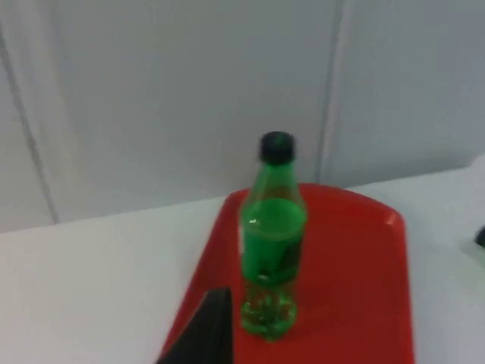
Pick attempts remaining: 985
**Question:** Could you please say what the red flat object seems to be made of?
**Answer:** Probably plastic

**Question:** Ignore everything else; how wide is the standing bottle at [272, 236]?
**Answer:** 58 mm

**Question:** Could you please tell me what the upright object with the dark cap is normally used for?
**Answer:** Holding drinks

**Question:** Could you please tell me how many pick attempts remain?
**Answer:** 985 pick attempts

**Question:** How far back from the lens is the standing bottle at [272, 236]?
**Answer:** 409 mm

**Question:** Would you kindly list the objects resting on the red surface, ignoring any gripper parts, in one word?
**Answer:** Bottle

